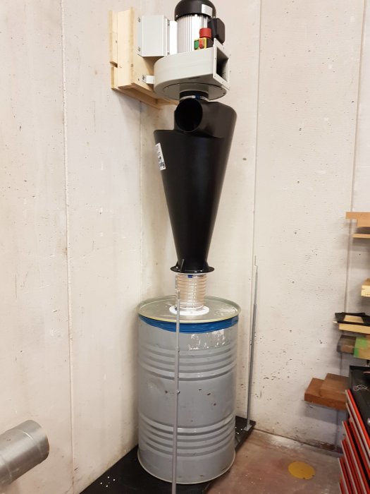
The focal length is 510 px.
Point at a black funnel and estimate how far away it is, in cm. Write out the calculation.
Pixel: (195, 176)
Opposite edges: (188, 272), (201, 99)
Size in pixels = √((201 − 188)² + (272 − 99)²) = 173 px
Physical size ≈ 77.1 cm
Depth = focal length × physical size ÷ size in pixels = 510 × 77.1 ÷ 173 = 227.3 cm
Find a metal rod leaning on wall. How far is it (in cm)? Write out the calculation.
Pixel: (251, 348)
Opposite edges: (247, 429), (256, 265)
Size in pixels = √((256 − 247)² + (429 − 265)²) = 164 px
Physical size ≈ 88.4 cm
Depth = focal length × physical size ÷ size in pixels = 510 × 88.4 ÷ 164 = 274.9 cm
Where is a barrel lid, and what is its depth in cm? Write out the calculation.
Pixel: (170, 300)
Opposite edges: (137, 309), (239, 310)
Size in pixels = √((239 − 137)² + (310 − 309)²) = 102 px
Physical size ≈ 49.5 cm
Depth = focal length × physical size ÷ size in pixels = 510 × 49.5 ÷ 102 = 247.5 cm
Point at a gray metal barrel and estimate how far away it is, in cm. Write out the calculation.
Pixel: (193, 387)
Opposite edges: (186, 482), (206, 297)
Size in pixels = √((206 − 186)² + (482 − 297)²) = 186 px
Physical size ≈ 84.2 cm
Depth = focal length × physical size ÷ size in pixels = 510 × 84.2 ÷ 186 = 230.9 cm
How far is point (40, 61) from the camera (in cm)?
200.1
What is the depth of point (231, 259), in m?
2.860
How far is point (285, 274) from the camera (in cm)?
271.7
